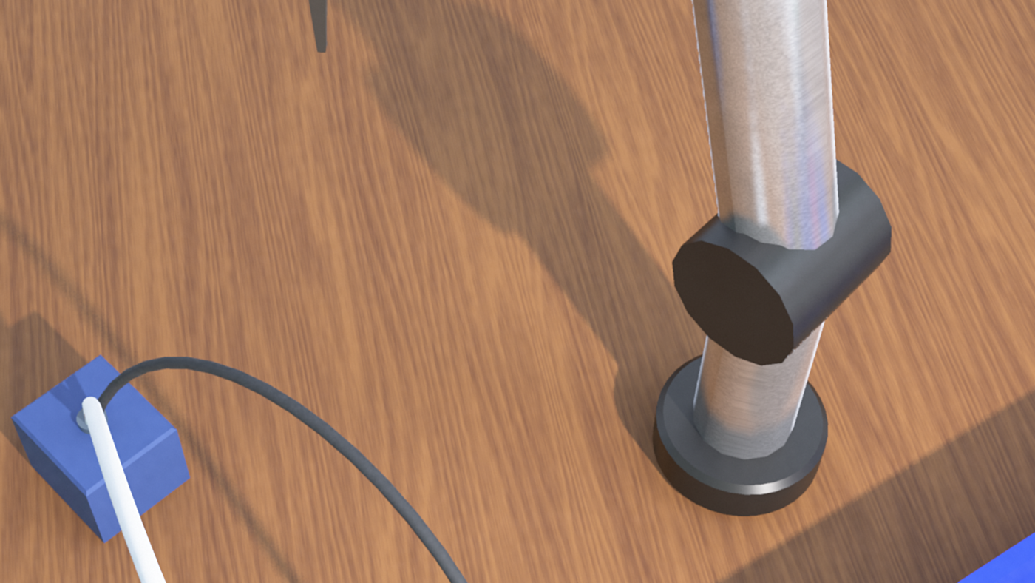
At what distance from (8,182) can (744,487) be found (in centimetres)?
56.4

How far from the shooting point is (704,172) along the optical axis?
3.840ft

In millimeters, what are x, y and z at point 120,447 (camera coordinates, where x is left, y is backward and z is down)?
(234, -952, 92)

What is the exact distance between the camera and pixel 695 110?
1.207 meters

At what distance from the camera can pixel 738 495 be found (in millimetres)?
977

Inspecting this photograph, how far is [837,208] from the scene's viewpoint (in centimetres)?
84.6

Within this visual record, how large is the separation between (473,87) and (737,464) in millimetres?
386

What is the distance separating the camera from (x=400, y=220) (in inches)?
44.78

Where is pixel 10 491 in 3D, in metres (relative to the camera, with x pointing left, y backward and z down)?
(0.313, -1.001, 0.124)

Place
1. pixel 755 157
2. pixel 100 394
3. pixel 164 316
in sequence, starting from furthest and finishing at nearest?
pixel 164 316
pixel 100 394
pixel 755 157

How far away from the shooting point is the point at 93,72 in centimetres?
121.8

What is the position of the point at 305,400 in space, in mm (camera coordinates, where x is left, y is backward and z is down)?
(137, -1046, 70)

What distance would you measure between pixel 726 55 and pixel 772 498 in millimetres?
330

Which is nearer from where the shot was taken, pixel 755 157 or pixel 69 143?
pixel 755 157

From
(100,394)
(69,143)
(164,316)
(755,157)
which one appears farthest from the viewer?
(69,143)

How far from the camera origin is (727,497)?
98.1 cm

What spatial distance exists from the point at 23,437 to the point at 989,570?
1.865 feet

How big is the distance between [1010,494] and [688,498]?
203 mm

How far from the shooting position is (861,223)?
854 millimetres

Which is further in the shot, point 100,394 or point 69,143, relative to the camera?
point 69,143

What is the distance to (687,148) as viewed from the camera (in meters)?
1.184

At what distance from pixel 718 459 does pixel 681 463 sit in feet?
0.074

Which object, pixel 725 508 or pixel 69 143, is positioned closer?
pixel 725 508
